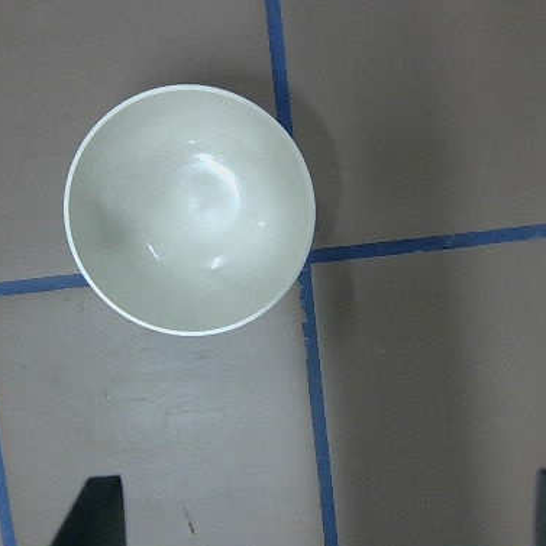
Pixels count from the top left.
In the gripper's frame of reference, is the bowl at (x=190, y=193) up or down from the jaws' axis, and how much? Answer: up: 5.9 cm
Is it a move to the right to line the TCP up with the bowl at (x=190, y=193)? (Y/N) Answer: N
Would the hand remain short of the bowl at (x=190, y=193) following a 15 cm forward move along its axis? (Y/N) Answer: Y
